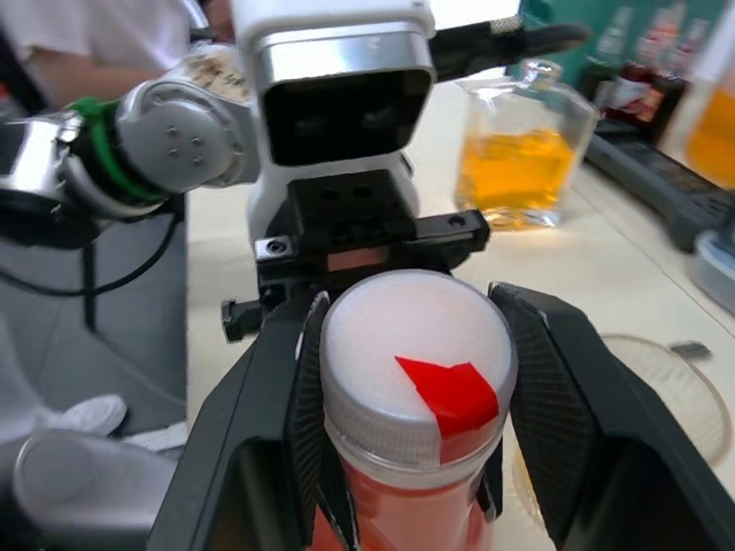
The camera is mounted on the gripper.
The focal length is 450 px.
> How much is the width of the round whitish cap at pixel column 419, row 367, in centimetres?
Around 3.2 cm.
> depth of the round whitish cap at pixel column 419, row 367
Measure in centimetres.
Around 7.5 cm.
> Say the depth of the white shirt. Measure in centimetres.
Around 83.7 cm.
